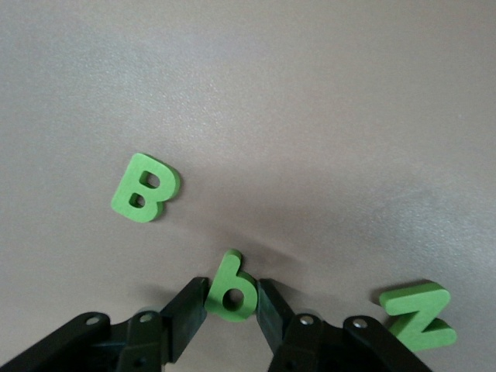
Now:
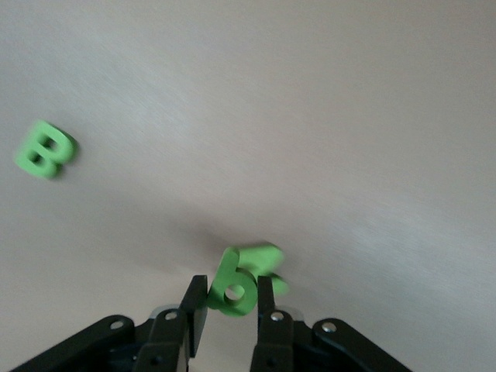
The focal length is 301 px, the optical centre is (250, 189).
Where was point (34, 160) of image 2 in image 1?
[134, 202]
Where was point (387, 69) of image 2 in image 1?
out of view
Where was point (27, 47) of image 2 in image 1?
[110, 63]
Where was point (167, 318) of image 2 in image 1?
on the gripper
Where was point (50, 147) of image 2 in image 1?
[151, 184]
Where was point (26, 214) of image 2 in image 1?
[129, 263]
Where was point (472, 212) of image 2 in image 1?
out of view
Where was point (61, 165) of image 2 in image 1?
[165, 203]
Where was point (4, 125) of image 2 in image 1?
[93, 161]
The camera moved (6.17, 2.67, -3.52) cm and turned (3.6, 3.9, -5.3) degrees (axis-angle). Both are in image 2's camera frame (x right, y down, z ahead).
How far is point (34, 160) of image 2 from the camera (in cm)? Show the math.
Same point in image 1: (134, 202)
Lens distortion: small
Without the rotation = (134, 202) rotated by (-3.6, -3.9, 5.3) degrees = (108, 210)
Parallax in x = 108 − 34 = 74 px
Pixels from centre = 108 − 250 = -142 px
Depth = (focal length × move right − pixels from centre × move ahead) / parallax = (301 × 6.17 − (-142) × (-3.52)) / 74 = (1857.17 − 499.84) / 74 = 1357.33 / 74 = 18.3 cm
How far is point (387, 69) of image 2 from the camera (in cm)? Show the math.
Same point in image 1: out of view, so can't triangulate
Depth by eye ≈ 19.0 cm
